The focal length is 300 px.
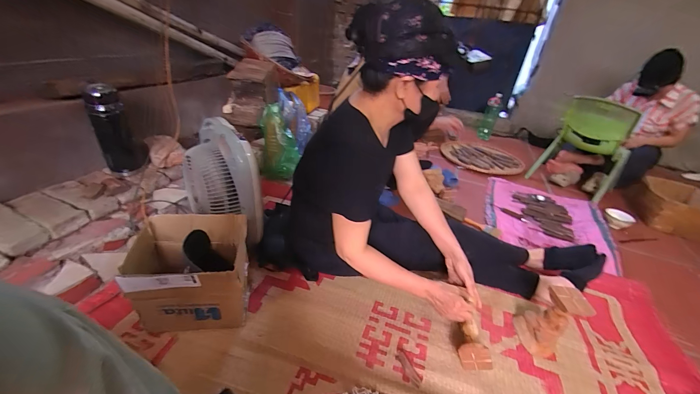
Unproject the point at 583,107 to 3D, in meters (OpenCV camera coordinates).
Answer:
(1.200, -0.459, 1.538)

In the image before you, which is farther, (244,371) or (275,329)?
(275,329)

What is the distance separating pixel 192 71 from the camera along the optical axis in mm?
1386

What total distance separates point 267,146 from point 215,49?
52.0 cm

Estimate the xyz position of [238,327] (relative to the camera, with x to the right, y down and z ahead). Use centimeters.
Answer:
(-28.6, 33.6, 77.1)

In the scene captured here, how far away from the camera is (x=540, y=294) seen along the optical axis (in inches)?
37.51

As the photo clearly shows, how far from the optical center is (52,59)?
91.4 centimetres

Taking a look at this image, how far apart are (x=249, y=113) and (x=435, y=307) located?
1174 mm

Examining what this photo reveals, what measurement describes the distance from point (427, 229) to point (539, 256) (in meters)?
0.43

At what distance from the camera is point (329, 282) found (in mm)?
937

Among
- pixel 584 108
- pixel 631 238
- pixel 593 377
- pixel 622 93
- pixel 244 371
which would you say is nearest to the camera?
pixel 244 371

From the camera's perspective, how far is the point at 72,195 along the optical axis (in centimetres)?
86.7

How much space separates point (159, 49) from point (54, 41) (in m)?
0.28

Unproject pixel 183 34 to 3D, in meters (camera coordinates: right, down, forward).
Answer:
(-0.669, -0.651, 1.202)

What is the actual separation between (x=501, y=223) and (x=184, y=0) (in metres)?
1.65

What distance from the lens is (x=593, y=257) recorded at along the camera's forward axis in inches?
36.29

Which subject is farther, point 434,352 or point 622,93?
point 622,93

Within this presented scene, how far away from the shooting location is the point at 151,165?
1.06m

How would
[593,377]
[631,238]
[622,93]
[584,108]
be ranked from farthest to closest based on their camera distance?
[622,93] → [584,108] → [631,238] → [593,377]

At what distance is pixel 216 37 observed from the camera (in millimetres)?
1373

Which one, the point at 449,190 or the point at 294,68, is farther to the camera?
the point at 294,68

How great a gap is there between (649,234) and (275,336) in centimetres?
165.9

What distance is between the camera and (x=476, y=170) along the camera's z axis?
175.8 cm
